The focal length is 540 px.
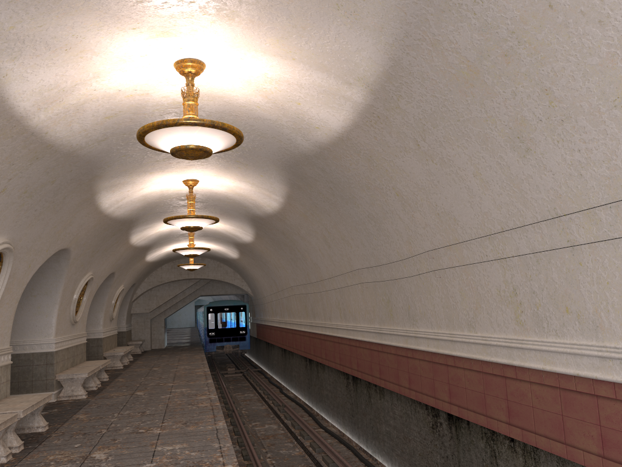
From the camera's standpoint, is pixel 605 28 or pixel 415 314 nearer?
pixel 605 28

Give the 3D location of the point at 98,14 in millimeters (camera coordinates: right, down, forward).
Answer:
(-1636, -1683, 4152)

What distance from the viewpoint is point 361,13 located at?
4.03 metres

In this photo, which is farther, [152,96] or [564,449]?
[152,96]

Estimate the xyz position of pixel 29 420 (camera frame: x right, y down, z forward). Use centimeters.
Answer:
(-409, 271, 783)

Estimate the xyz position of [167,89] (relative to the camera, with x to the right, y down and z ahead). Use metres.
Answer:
(-1.55, -1.55, 5.82)

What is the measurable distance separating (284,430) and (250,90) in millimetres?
8765

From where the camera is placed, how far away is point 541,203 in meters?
4.18

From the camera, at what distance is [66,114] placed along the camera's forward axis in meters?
5.54

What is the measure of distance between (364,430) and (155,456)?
4656 millimetres

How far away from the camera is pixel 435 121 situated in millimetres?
4716

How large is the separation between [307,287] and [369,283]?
4.65 meters

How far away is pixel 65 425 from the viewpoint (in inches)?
321

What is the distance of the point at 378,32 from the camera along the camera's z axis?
415cm

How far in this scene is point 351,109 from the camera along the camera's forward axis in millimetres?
5463

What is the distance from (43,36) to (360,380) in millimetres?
7732

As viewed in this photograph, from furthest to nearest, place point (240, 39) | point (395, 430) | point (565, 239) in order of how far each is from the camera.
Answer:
point (395, 430), point (240, 39), point (565, 239)

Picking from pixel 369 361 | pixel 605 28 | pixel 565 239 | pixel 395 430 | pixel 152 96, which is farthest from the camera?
pixel 369 361

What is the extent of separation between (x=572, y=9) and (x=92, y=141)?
5.46m

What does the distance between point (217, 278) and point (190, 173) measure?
1501 centimetres

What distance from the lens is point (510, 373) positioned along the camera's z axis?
5.04m

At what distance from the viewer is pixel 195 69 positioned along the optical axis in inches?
205

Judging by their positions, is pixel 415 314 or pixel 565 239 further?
pixel 415 314
